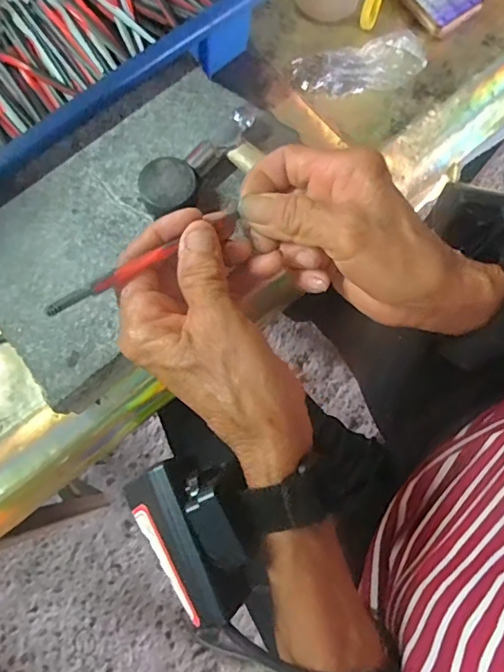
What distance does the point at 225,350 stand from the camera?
20.9cm

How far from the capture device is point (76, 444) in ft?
1.288

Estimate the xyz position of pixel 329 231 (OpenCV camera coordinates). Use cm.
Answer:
(3.6, -4.8, 23.4)

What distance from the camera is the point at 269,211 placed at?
25.2cm

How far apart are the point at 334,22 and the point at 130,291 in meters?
0.370

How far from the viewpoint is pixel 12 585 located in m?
0.827

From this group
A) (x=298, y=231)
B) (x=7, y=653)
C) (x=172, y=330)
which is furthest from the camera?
(x=7, y=653)

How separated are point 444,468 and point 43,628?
773mm

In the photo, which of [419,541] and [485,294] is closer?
[485,294]

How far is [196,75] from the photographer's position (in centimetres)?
38.0

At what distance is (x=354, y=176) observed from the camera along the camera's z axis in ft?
0.785

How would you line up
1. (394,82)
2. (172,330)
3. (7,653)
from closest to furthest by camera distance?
1. (172,330)
2. (394,82)
3. (7,653)

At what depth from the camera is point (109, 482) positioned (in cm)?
88.1

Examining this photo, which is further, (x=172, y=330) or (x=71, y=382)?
(x=71, y=382)

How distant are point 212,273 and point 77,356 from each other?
0.138 metres

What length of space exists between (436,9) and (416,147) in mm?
122

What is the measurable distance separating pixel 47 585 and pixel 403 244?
846 mm

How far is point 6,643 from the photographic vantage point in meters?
0.809

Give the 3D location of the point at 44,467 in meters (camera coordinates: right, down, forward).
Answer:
(-0.158, 0.100, 0.389)

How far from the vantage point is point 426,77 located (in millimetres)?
453

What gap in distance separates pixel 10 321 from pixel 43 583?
0.670 m

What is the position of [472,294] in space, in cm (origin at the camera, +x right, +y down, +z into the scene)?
(10.3, -2.0, 23.9)

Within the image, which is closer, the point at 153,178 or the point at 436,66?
the point at 153,178
